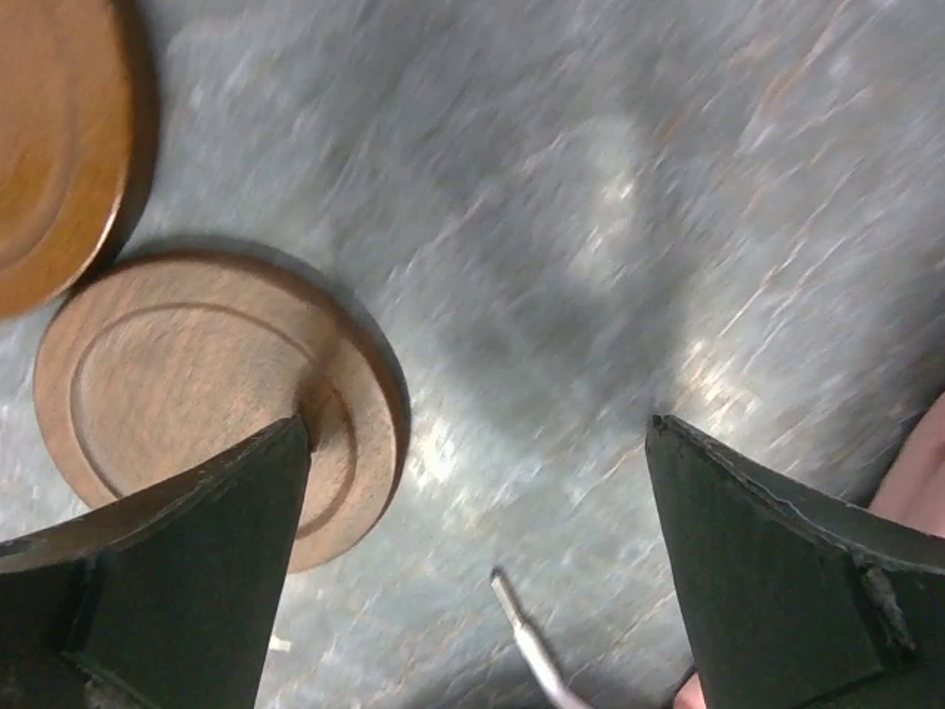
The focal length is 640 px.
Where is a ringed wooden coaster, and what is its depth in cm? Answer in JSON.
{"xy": [201, 346], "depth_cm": 14.4}
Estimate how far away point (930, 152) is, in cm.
12.7
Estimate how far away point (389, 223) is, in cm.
13.8
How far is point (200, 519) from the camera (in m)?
0.092
